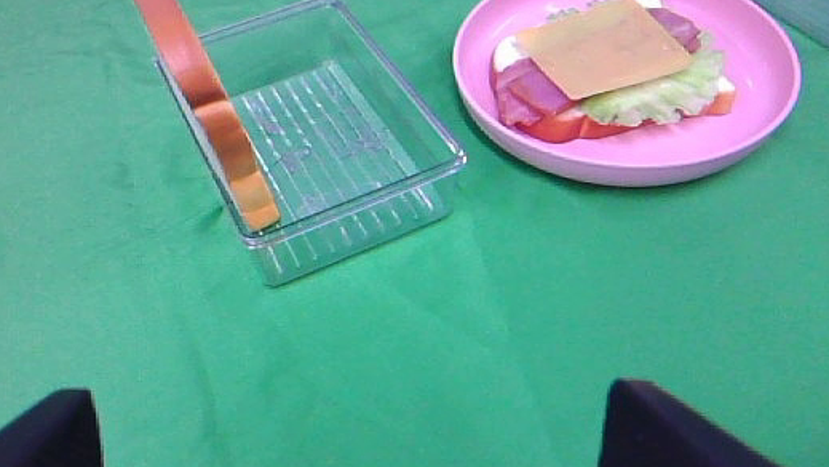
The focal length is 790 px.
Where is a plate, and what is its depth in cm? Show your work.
Location: (647, 155)
Edges: (454, 51), (798, 94)
Apparent size = √((798 − 454)² + (94 − 51)²) = 347 px
Actual size ≈ 20.7 cm
Depth = focal length × actual size ÷ apparent size = 790 × 20.7 ÷ 347 = 47.1 cm
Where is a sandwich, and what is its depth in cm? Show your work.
Location: (618, 66)
Edges: (493, 88), (713, 47)
Apparent size = √((713 − 493)² + (88 − 47)²) = 224 px
Actual size ≈ 14.0 cm
Depth = focal length × actual size ÷ apparent size = 790 × 14.0 ÷ 224 = 49.4 cm
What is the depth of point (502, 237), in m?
0.457
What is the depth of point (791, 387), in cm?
38.2
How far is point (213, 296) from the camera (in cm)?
44.6
